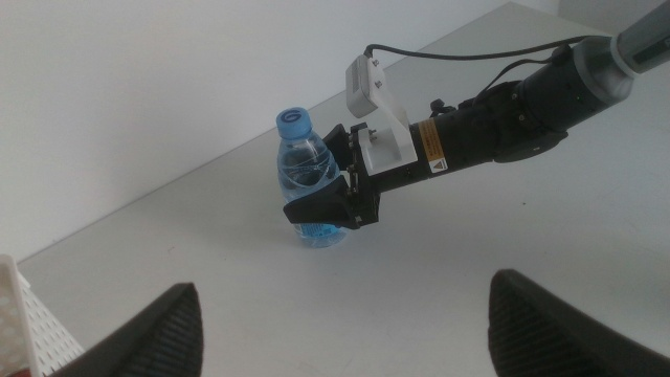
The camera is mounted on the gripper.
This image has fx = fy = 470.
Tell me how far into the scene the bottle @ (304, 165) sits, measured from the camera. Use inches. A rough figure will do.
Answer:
It's 17 in away.
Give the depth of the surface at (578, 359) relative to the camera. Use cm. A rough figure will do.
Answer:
Approximately 8 cm.
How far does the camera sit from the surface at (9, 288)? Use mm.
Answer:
Roughly 406 mm.
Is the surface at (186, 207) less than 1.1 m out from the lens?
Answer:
yes
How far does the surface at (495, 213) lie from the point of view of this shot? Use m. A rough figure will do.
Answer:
Around 0.52 m.
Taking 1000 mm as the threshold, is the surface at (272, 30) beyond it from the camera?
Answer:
no
